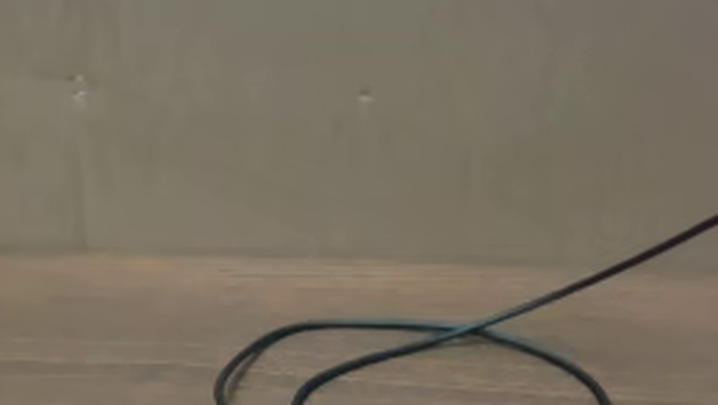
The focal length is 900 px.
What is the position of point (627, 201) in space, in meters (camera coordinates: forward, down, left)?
(0.628, 0.001, -0.172)

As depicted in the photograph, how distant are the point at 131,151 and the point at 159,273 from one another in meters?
0.086

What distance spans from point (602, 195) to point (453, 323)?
0.145 m

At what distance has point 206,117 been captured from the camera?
60.2cm

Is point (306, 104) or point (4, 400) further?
point (306, 104)

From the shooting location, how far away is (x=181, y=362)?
493mm

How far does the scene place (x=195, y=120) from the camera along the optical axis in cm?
60.3

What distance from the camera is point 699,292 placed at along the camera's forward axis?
617 millimetres

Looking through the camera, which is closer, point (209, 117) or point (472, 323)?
point (472, 323)

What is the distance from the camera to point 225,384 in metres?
0.471

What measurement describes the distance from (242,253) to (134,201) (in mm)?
85

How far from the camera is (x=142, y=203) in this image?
2.034 feet

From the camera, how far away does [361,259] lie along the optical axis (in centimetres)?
63.7

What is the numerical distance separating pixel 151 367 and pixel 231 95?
20.0cm

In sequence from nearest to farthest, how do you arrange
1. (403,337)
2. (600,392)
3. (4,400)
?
(4,400) < (600,392) < (403,337)

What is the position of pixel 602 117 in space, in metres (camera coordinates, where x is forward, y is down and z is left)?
(0.610, -0.052, -0.151)

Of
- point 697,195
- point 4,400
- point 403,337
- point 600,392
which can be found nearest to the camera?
point 4,400

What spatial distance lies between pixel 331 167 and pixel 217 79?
96 millimetres

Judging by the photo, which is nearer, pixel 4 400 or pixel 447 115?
pixel 4 400

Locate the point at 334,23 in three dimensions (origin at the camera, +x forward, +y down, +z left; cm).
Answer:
(58.5, -11.2, 1.8)

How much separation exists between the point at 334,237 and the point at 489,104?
0.134m

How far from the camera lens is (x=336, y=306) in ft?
1.864

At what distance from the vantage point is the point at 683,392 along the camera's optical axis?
497 millimetres
